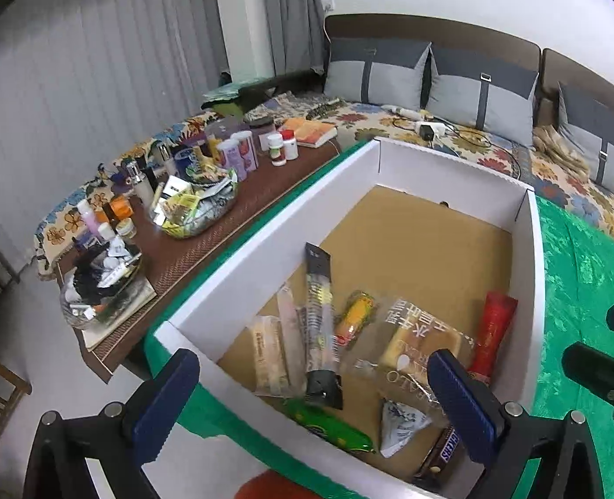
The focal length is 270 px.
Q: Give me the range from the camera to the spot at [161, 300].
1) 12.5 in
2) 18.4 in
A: 2
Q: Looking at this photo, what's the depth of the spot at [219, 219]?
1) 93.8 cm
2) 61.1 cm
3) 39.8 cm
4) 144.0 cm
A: 2
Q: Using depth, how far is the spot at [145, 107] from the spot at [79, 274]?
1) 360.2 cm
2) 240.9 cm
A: 2
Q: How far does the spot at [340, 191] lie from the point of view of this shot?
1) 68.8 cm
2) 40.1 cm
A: 2
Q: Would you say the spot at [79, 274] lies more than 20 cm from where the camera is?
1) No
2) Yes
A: 2
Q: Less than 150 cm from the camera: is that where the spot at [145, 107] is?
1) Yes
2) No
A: 2
